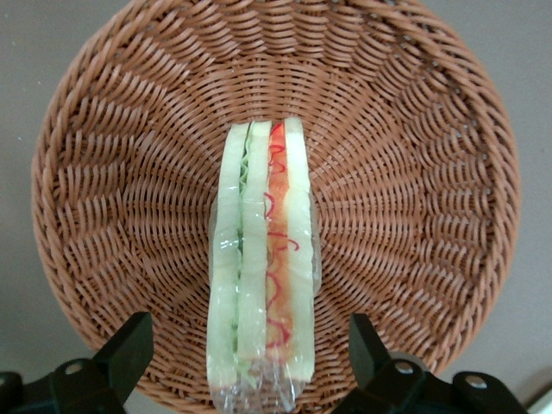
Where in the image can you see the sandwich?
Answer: (263, 267)
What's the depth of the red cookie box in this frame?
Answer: I don't see the red cookie box anywhere in the frame.
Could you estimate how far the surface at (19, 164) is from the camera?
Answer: 24.9 centimeters.
